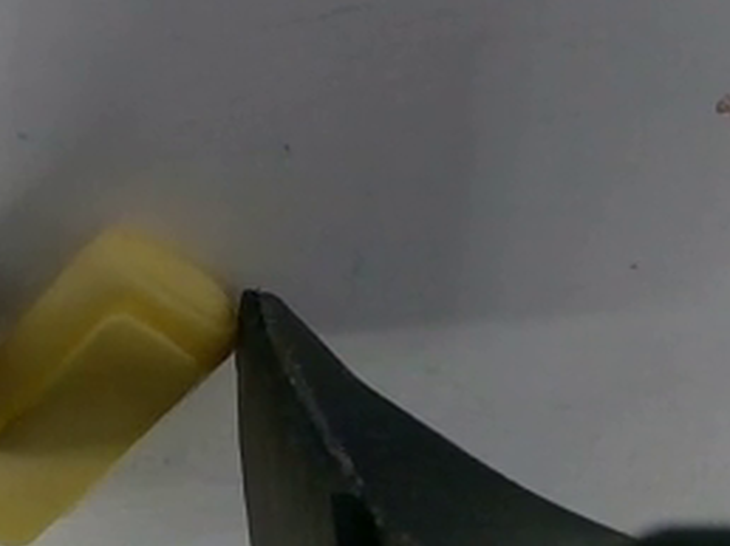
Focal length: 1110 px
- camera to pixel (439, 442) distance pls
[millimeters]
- Roughly 98 mm.
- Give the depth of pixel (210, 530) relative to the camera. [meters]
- I'd say 0.175 m.
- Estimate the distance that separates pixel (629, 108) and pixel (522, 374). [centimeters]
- They're about 4.2 cm apart.
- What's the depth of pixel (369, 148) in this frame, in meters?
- Estimated at 0.144 m.
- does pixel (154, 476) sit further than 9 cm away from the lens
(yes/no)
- Yes
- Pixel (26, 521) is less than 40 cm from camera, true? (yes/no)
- Yes
